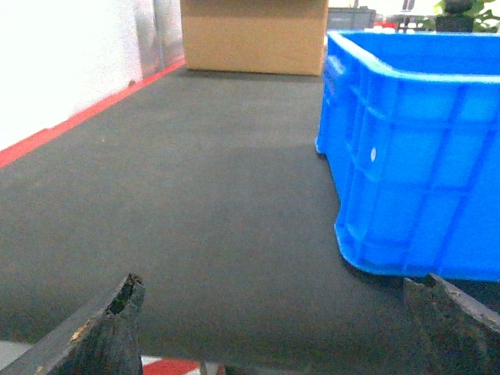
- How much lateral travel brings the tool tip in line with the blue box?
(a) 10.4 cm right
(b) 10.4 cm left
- a
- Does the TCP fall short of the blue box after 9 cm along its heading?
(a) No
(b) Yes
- b
